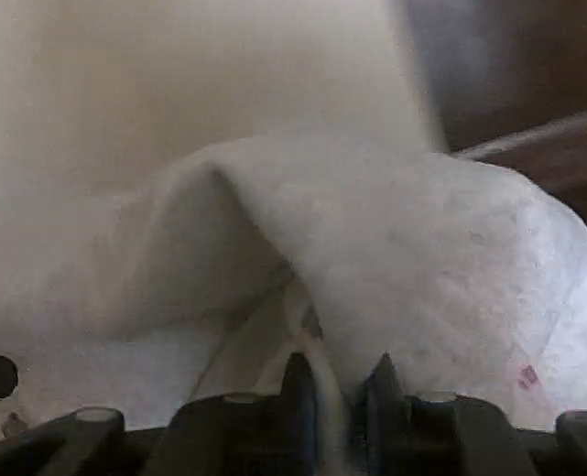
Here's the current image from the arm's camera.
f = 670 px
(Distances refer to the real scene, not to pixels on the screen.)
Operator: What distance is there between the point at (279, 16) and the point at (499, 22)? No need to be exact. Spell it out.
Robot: One hundred ninety-six centimetres
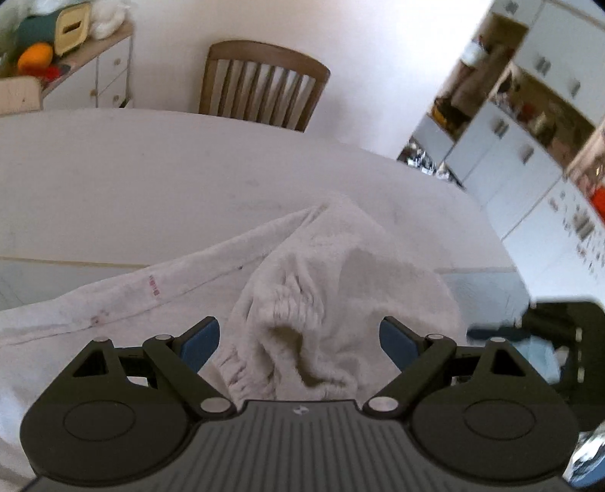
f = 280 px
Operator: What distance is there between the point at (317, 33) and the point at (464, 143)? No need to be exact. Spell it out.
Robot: Two hundred two centimetres
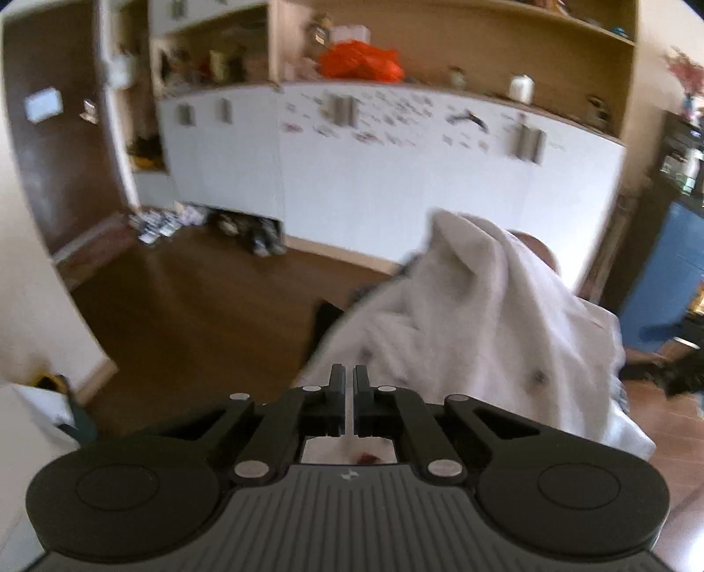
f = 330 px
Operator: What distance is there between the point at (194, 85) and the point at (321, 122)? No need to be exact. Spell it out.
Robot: One hundred eleven centimetres
